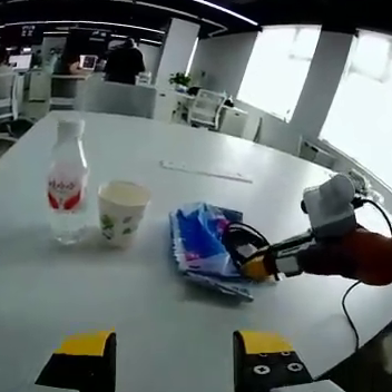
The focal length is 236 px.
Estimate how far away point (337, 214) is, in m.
0.231
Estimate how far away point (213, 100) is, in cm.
303.0
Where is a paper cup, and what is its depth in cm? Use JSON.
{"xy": [121, 210], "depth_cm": 29.2}
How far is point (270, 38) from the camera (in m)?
2.941
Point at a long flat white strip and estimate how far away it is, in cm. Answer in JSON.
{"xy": [208, 173], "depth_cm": 65.9}
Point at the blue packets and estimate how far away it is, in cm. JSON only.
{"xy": [201, 243], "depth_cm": 33.7}
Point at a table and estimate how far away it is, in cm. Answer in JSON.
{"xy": [12, 300], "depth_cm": 22.0}
